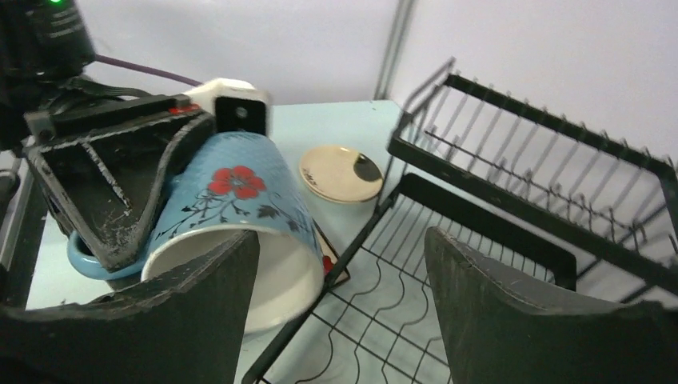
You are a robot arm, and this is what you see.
> What's the as-the-crow-flies distance from point (598, 230) to point (330, 153) in inches? Just the number.
17.5
> I'd like the distance from the camera to point (56, 194). (Unit: inches) Just the number.
6.3
> the depth at point (81, 158) in inches? Just the number.
7.1
> Please tell me the depth of point (340, 246) as seen from the camera. (Unit: inches) Just the number.
20.7
